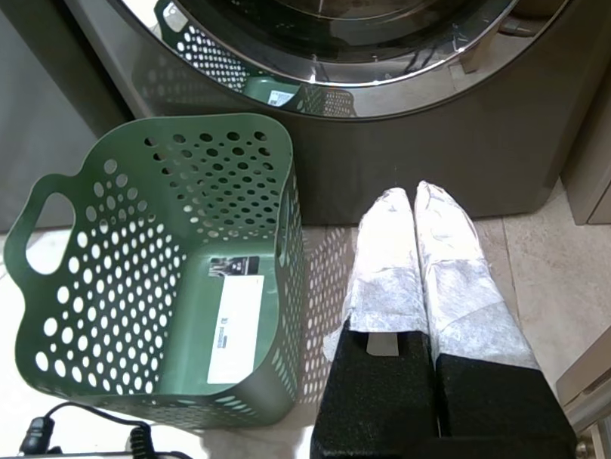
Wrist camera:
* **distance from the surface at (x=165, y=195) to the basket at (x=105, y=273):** 16.5 cm
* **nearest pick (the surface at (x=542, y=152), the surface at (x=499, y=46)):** The surface at (x=499, y=46)
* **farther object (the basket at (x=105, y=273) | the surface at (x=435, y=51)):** The basket at (x=105, y=273)
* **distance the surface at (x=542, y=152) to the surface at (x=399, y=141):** 22.9 cm
